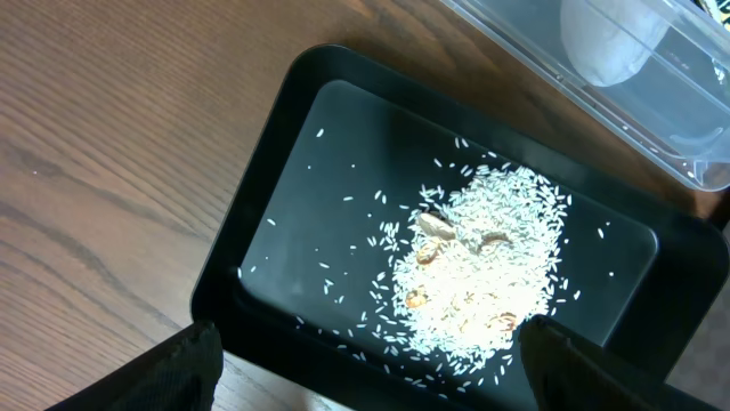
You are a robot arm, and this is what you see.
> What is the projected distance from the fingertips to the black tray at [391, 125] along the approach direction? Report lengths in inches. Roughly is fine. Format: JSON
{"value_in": 7}
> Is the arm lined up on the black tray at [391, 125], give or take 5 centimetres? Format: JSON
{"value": true}
